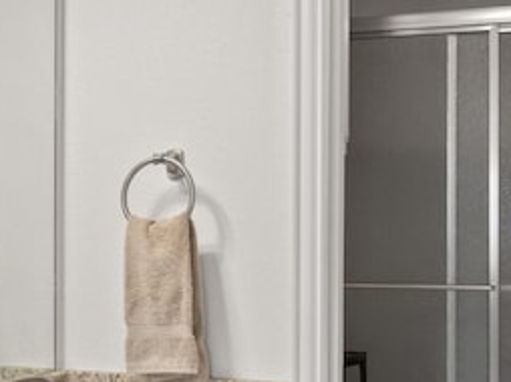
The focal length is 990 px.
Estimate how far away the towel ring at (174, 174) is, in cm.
202.7
